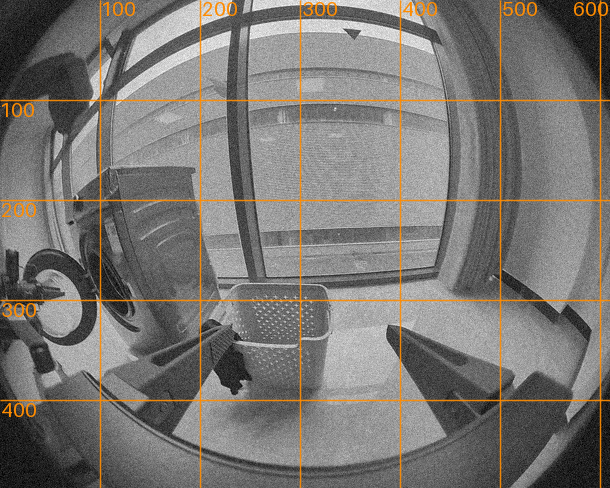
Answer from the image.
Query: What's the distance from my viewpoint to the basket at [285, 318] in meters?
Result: The basket at [285, 318] appears at a camera distance of 0.666 metres.
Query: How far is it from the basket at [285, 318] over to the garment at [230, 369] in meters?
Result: The distance of the basket at [285, 318] from the garment at [230, 369] is about 0.317 metres.
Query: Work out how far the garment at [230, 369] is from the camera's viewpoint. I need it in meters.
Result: Looking through the camera, the garment at [230, 369] is about 0.383 metres away.
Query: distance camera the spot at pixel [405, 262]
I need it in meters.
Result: The picture puts the spot at pixel [405, 262] at a depth of 1.187 metres.
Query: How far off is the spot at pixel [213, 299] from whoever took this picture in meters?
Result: The range from the camera to the spot at pixel [213, 299] is 0.720 metres.
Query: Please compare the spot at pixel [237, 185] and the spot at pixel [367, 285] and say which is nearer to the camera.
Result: Of the spot at pixel [237, 185] and the spot at pixel [367, 285], the one in front from the camera's view is the spot at pixel [237, 185].
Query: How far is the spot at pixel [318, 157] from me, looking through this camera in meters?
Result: Seen from the camera, the spot at pixel [318, 157] lies at a depth of 0.937 metres.
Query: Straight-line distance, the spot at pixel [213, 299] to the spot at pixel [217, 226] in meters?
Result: As the crow flies, the spot at pixel [213, 299] to the spot at pixel [217, 226] is 0.554 metres.
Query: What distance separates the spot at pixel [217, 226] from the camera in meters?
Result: The camera sees the spot at pixel [217, 226] at a depth of 1.075 metres.
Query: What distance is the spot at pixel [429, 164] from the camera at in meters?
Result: Relative to the camera, the spot at pixel [429, 164] sits at a depth of 0.915 metres.
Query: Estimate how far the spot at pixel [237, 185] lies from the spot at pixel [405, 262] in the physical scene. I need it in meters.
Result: The straight-line distance between the spot at pixel [405, 262] and the spot at pixel [237, 185] is 1.314 metres.
